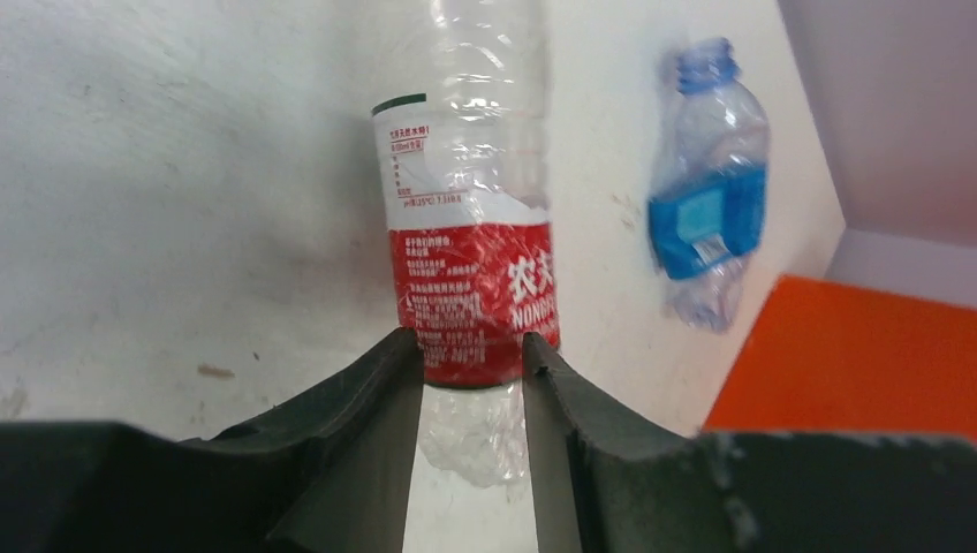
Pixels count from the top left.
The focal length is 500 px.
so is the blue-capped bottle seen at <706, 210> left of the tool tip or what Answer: no
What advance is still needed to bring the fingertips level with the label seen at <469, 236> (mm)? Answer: ~16 mm
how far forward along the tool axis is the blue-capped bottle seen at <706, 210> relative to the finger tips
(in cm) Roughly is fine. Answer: ~17 cm
